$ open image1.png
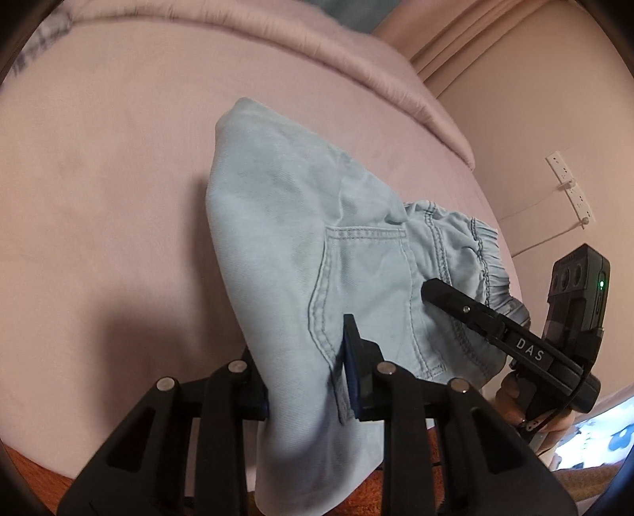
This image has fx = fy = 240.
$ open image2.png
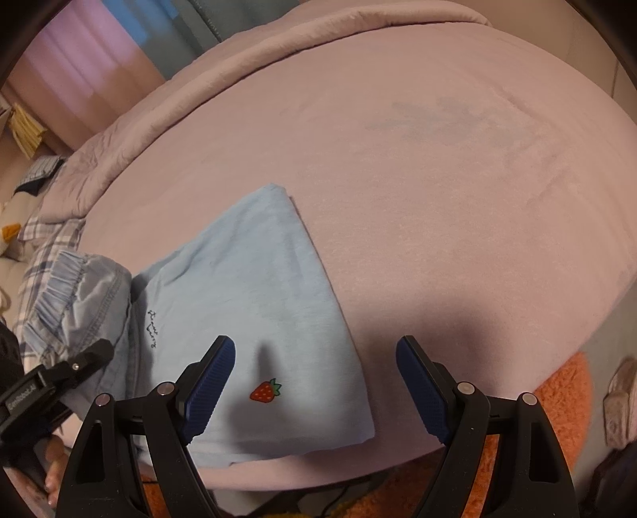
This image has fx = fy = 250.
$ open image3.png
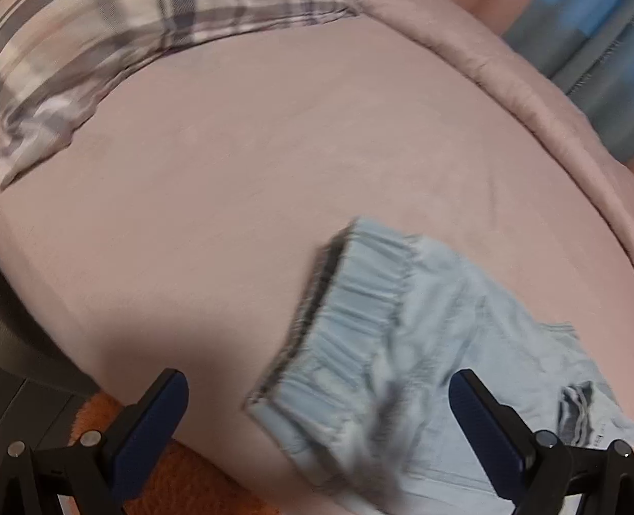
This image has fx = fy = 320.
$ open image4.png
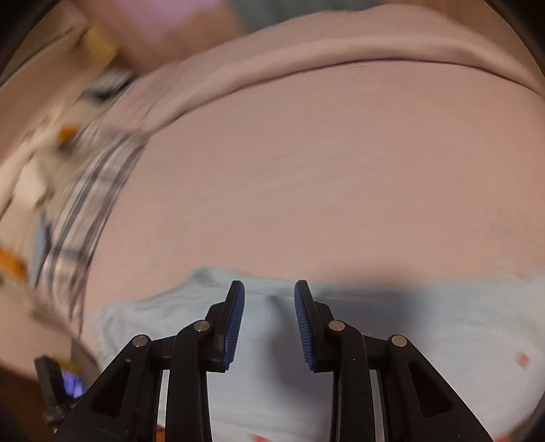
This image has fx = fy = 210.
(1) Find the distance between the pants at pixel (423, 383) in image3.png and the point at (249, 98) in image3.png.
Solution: 259 millimeters
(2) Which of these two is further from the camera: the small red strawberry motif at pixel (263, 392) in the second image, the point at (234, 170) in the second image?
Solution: The point at (234, 170) in the second image
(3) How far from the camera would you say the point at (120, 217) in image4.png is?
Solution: 459 millimeters
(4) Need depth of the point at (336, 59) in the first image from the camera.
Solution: 434 millimeters
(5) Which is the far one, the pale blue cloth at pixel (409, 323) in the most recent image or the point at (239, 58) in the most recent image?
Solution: The point at (239, 58) in the most recent image
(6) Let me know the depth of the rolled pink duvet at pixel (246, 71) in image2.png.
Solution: 431 millimeters
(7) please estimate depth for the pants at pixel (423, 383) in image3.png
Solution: 125 millimeters
